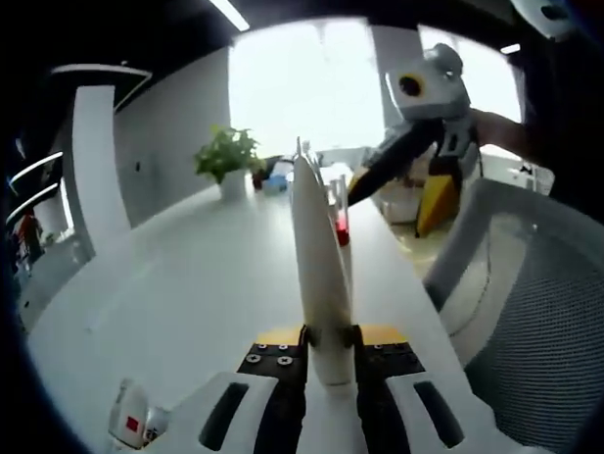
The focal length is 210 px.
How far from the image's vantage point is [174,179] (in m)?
2.319

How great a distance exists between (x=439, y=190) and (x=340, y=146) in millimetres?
2185

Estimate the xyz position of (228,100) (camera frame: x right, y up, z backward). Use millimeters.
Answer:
(-882, 1454, -1976)

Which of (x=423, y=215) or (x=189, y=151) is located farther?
(x=189, y=151)

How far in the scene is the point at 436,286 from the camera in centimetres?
22.3

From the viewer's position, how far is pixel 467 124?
0.133m

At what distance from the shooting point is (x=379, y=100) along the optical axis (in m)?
1.869

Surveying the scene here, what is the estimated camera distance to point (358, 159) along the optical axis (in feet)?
6.741

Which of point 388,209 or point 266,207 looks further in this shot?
point 388,209

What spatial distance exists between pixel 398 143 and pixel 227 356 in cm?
29.2

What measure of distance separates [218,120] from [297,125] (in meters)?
0.933

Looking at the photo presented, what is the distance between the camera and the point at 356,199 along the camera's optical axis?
204 mm

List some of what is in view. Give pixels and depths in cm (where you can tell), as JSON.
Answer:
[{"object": "mesh office chair", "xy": [524, 319]}, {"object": "tall white tube", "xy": [317, 260], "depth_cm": 8.5}, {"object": "red label", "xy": [130, 425]}, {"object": "potted plant", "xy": [225, 162], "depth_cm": 87.8}, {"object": "bottle", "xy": [340, 234]}]

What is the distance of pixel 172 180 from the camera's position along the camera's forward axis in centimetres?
232.1

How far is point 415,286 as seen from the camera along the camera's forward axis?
24.2 cm

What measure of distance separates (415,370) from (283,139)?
233.6 centimetres

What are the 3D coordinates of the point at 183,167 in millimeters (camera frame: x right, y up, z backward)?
(-1523, 766, -2265)

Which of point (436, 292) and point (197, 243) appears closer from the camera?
point (436, 292)
